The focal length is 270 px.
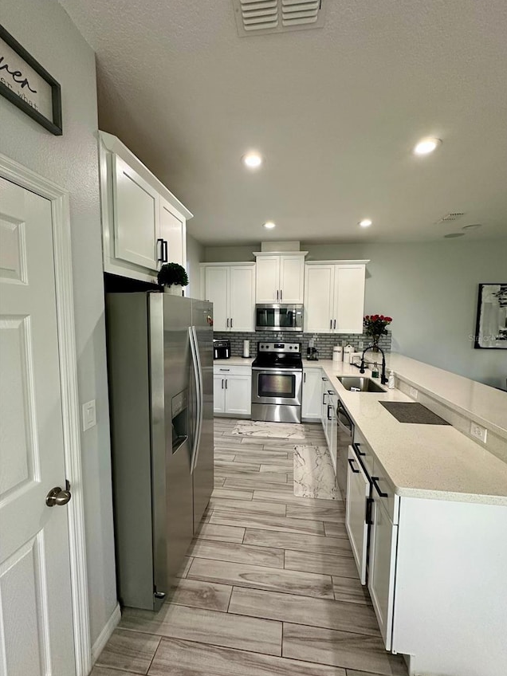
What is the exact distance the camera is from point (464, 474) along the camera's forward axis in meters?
1.20

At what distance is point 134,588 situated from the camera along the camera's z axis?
146 cm

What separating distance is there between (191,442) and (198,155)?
2030 millimetres

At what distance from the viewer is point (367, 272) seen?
447cm

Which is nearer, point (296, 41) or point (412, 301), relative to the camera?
point (296, 41)

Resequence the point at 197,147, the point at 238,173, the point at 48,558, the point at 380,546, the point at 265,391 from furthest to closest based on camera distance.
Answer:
the point at 265,391 → the point at 238,173 → the point at 197,147 → the point at 380,546 → the point at 48,558

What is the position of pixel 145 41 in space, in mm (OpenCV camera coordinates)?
(-471, -1292, 1187)

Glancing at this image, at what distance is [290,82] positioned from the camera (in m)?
1.38

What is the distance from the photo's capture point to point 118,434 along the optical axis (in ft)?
4.63

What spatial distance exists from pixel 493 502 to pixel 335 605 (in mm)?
1080

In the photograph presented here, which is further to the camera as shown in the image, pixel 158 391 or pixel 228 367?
pixel 228 367

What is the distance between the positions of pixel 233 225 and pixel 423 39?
2.68m

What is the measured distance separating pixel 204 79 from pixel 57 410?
168 centimetres

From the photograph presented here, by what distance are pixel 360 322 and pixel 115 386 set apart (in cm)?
369

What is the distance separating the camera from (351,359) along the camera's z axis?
3912 millimetres

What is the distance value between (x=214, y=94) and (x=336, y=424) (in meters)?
2.58

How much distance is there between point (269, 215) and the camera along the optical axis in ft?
10.6

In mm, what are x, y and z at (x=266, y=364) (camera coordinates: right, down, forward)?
(200, 406, 4129)

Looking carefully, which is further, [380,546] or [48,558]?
[380,546]

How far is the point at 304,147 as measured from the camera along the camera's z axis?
191 cm

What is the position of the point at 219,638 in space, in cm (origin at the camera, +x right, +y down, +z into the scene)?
(-17, 149, 135)

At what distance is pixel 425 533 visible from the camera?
3.67 ft

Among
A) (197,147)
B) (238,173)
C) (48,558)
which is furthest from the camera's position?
(238,173)
